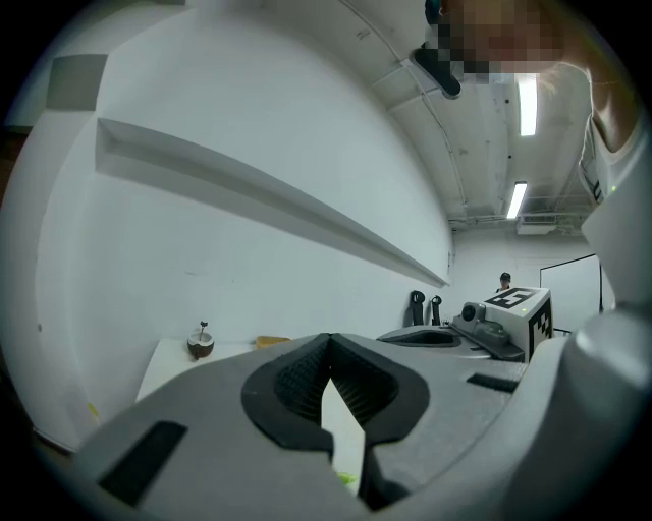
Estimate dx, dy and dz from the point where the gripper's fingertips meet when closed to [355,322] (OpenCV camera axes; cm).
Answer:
(20.6, 45.7, 105.9)

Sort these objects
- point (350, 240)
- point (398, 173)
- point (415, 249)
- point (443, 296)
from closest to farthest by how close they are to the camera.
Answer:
point (350, 240) → point (398, 173) → point (415, 249) → point (443, 296)

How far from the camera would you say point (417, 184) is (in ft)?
5.964

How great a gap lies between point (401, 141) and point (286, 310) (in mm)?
2274

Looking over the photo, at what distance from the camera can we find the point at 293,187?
65.9 cm

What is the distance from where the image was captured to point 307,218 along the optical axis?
88.1 centimetres

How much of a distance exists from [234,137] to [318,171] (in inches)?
16.87

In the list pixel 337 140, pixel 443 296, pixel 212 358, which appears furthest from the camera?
pixel 443 296

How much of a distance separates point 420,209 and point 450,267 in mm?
2896

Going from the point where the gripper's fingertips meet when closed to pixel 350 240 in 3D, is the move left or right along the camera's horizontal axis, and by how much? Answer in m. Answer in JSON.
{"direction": "right", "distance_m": 0.161}

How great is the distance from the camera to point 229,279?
614mm

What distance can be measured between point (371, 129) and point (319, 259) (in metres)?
1.264

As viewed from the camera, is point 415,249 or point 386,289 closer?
point 386,289

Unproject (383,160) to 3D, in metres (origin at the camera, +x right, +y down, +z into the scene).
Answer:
(0.504, -0.901, 1.221)

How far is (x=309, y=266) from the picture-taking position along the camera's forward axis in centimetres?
89.0

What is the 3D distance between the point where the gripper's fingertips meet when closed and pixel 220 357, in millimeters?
646

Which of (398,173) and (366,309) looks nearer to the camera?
(366,309)

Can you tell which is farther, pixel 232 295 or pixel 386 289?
pixel 386 289

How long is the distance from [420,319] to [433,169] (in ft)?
8.257

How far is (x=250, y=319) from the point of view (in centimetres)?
66.6

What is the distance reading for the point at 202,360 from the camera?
1.311 feet

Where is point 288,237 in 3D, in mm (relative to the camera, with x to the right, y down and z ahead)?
(-212, -113, 807)

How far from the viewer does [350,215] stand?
908mm

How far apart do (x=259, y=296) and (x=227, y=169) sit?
1.987ft

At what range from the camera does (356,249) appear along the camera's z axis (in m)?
1.167

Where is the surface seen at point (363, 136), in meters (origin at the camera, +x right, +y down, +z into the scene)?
(0.279, -0.977, 1.025)

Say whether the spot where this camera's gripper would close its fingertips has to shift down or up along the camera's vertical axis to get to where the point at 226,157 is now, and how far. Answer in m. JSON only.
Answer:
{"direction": "up", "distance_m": 0.448}
